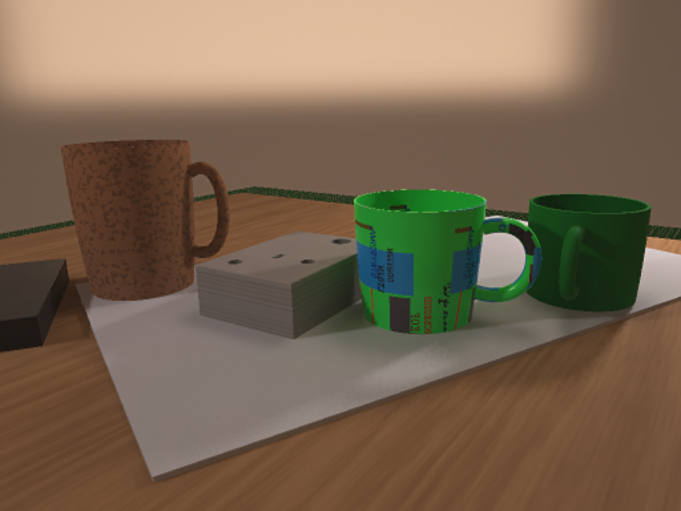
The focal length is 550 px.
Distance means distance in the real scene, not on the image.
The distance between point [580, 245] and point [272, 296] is 215 mm.
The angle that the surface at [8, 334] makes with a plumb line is 0°.
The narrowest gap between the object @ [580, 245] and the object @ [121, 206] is 238 mm.
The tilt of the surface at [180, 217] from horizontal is 87°.
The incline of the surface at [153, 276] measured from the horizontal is 84°.
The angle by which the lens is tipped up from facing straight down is 74°.
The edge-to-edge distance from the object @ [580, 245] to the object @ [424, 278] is 13 mm.
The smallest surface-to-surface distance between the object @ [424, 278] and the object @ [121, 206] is 120 mm.
